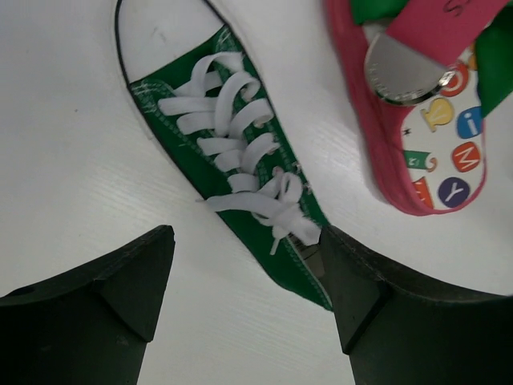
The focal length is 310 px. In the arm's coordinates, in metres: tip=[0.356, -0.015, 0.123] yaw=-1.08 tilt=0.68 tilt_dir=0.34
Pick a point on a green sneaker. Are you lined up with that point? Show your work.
Green sneaker: pixel (196, 88)
Going straight down, the gripper lands at: (241, 211)
Offset right in the picture ≈ -0.024 m
Offset up in the picture ≈ 0.070 m
Picture right, in the arm's axes = (cos(yaw), sin(yaw)) = (cos(-1.08), sin(-1.08)) = (0.471, -0.882)
Picture up, in the arm's axes = (-sin(yaw), cos(yaw)) = (0.882, 0.471)
Move = offset right · picture right + offset up · picture up = -0.024 · (0.471, -0.882) + 0.070 · (0.882, 0.471) = (0.050, 0.054) m
New position = tip + move = (0.356, -0.015) + (0.050, 0.054) = (0.406, 0.039) m
Distance to move = √(0.050² + 0.054²) = 0.074 m
Lined up (within 0.02 m)? 0.074 ≥ 0.02, so no
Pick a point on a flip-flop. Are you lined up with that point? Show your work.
Flip-flop: pixel (426, 146)
Going straight down, the gripper lands at: (241, 211)
Offset right in the picture ≈ 0.140 m
Offset up in the picture ≈ 0.034 m
Picture right, in the arm's axes = (cos(yaw), sin(yaw)) = (cos(-1.08), sin(-1.08)) = (0.471, -0.882)
Picture up, in the arm's axes = (-sin(yaw), cos(yaw)) = (0.882, 0.471)
Move = offset right · picture right + offset up · picture up = 0.140 · (0.471, -0.882) + 0.034 · (0.882, 0.471) = (0.096, -0.107) m
New position = tip + move = (0.356, -0.015) + (0.096, -0.107) = (0.452, -0.122) m
Distance to move = √(0.096² + (-0.107)²) = 0.144 m
Lined up (within 0.02 m)? 0.144 ≥ 0.02, so no
